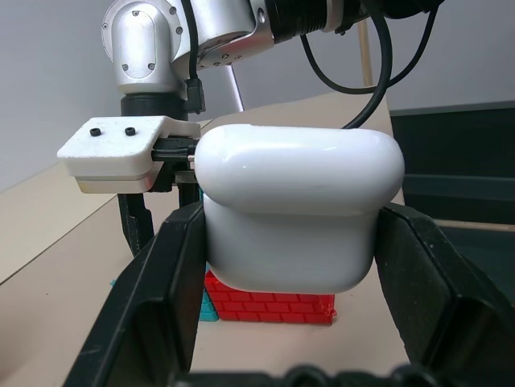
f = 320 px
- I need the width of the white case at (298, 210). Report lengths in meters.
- 0.047 meters wide.
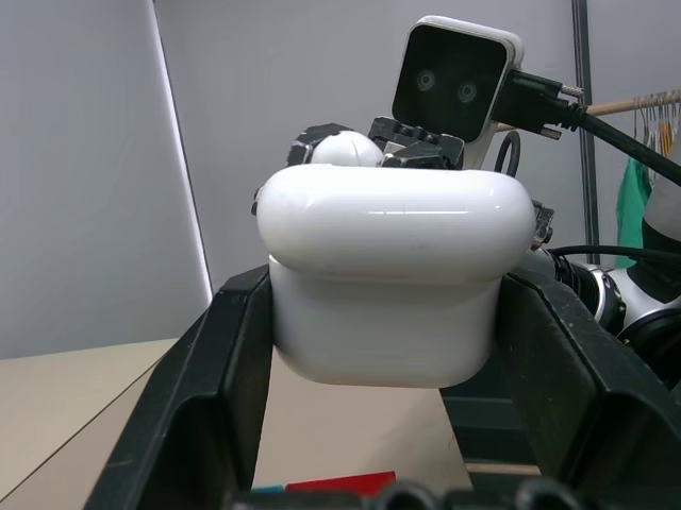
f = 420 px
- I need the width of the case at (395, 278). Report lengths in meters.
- 0.047 meters wide.
